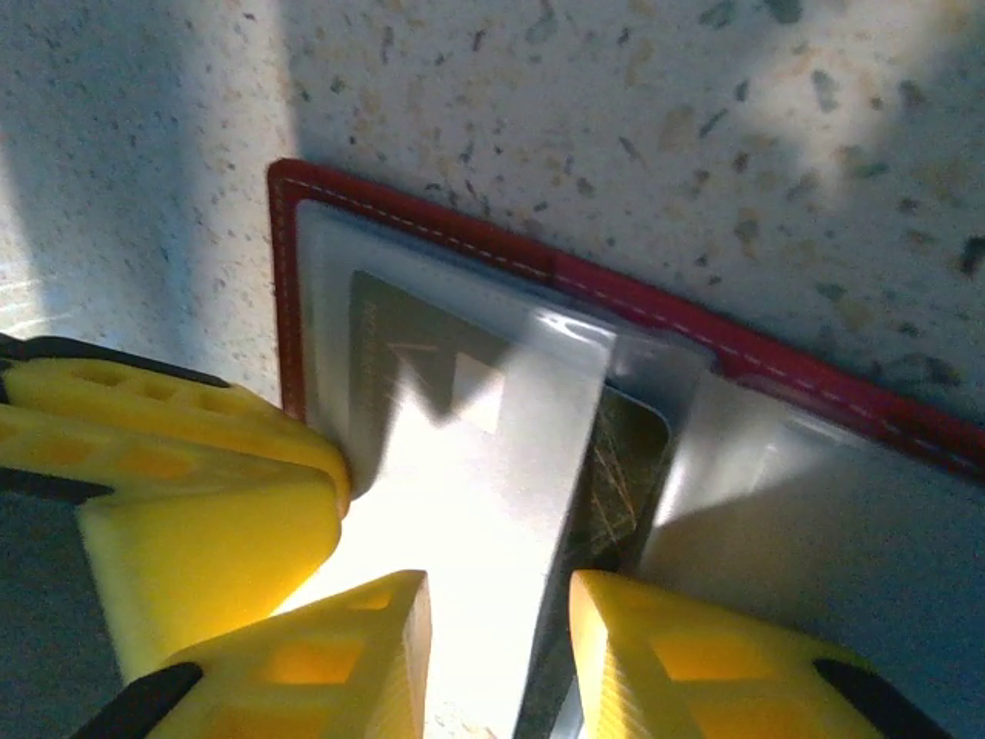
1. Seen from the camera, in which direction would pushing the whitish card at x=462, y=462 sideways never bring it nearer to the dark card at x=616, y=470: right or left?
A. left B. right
A
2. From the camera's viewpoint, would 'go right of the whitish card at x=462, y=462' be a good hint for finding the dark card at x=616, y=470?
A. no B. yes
B
